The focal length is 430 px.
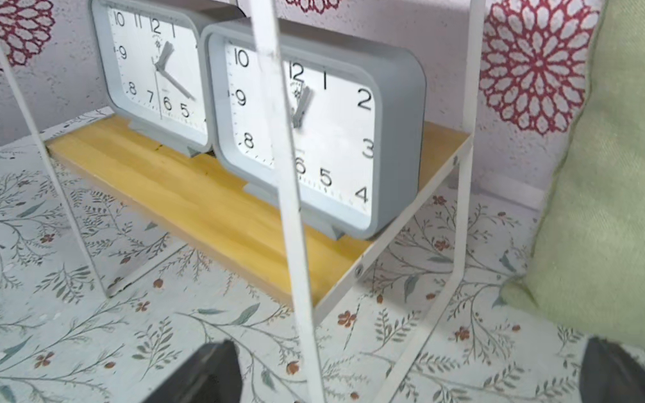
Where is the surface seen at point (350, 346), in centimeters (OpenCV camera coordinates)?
(3.0, 11.9, 41.4)

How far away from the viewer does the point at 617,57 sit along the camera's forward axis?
0.308m

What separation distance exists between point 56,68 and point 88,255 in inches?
20.69

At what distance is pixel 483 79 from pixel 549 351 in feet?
1.018

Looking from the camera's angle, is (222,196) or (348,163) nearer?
(348,163)

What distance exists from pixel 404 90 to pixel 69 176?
59.7cm

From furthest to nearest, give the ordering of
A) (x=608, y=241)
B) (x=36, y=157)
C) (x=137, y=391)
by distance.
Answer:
(x=36, y=157), (x=137, y=391), (x=608, y=241)

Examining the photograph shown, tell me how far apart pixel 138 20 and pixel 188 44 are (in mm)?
63

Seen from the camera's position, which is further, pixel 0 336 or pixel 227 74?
pixel 0 336

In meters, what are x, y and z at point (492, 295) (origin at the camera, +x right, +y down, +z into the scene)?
(0.174, 0.088, 0.430)

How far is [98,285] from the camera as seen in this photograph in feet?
1.677

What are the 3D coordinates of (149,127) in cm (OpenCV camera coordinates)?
(-14.0, -6.2, 39.1)

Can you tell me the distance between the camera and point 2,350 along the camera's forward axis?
466mm

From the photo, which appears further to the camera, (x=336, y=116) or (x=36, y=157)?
(x=36, y=157)

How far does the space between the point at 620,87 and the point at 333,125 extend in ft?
0.815

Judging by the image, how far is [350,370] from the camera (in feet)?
1.304

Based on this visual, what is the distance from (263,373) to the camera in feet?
1.341

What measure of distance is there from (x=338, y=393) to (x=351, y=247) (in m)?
0.167

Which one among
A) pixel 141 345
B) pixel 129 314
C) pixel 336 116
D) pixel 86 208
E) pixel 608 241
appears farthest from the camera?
pixel 86 208

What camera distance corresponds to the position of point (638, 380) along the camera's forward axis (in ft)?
0.251

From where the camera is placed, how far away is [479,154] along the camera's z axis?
22.74 inches

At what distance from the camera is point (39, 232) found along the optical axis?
58.6cm

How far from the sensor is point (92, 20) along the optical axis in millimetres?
382
